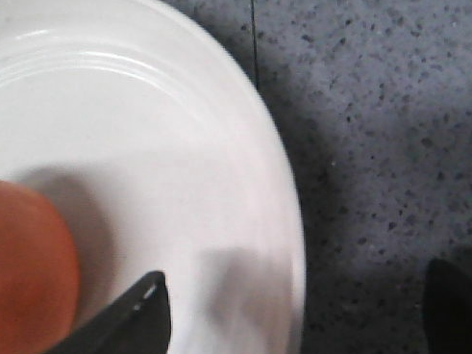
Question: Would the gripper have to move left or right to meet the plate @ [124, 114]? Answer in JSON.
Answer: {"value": "left"}

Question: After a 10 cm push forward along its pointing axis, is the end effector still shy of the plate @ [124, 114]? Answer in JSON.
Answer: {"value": false}

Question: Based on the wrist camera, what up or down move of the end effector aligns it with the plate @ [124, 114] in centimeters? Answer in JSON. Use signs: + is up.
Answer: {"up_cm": 3.2}

